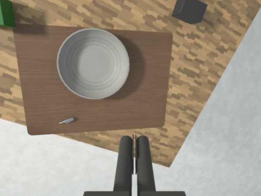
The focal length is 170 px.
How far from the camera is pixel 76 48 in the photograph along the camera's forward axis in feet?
1.21

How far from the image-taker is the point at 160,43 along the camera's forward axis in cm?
40.7

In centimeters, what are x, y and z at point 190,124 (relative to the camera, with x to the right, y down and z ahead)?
(17.3, 7.5, 49.4)

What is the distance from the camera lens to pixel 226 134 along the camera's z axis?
153.4cm

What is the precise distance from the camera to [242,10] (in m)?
0.42

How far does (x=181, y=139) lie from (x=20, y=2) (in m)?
0.51

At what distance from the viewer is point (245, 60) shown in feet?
4.40

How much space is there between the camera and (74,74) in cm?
38.3

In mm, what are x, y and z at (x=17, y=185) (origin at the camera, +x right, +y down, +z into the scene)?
(-826, 641, 1297)

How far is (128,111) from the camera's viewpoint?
444 mm

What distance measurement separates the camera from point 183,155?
151.1cm

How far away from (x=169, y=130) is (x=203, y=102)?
12.4cm

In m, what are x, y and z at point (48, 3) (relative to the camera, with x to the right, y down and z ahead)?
(-0.164, -0.188, 0.342)

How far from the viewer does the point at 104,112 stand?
0.43 metres
